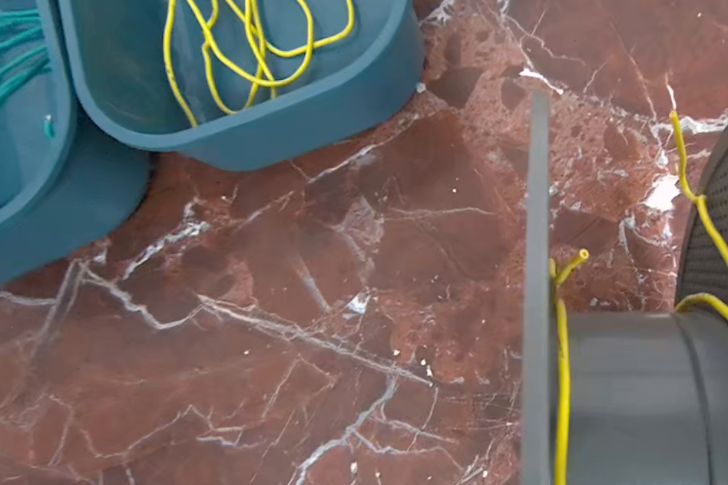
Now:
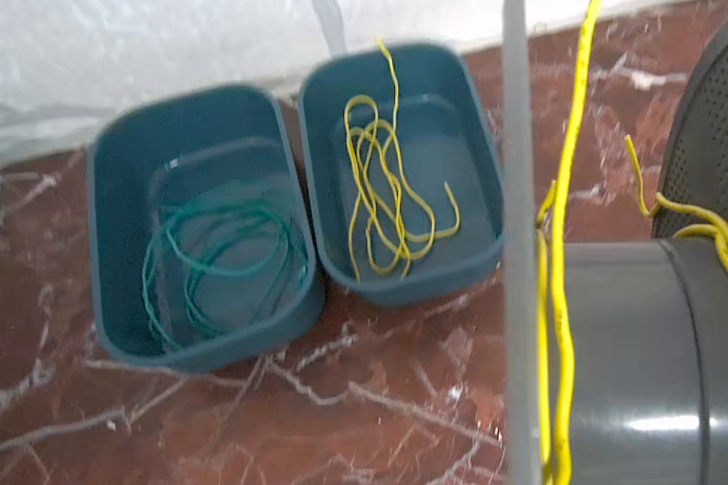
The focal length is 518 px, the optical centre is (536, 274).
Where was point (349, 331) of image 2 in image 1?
[194, 216]
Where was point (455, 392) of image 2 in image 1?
[357, 304]
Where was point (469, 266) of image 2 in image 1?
[331, 89]
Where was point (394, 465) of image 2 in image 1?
[270, 419]
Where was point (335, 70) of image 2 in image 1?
out of view
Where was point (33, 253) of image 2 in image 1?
out of view
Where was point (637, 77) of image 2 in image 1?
out of view
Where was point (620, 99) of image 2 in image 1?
out of view
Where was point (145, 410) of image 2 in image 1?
out of view
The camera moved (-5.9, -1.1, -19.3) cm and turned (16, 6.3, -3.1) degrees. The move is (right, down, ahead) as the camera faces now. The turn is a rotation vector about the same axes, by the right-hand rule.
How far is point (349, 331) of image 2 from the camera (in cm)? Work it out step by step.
Match in image 1: (194, 216)
Lens distortion: small
With the camera's turn undone = (194, 216) rotated by (-16, -6.3, 3.1) degrees = (104, 341)
Shift in x = 104 - 349 = -245 px
Pixels from centre = 104 - 536 = -432 px
Depth = (focal length × move right - pixels from centre × move ahead) / shift = (518 × (-5.9) - (-432) × (-19.3)) / (-245) = (-3056.2 - 8337.6) / (-245) = -11393.8 / (-245) = 46.5 cm
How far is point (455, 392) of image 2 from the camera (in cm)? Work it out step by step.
Match in image 1: (357, 304)
Lens distortion: small, but non-square pixels can throw off triangulation
Depth ≈ 44.7 cm
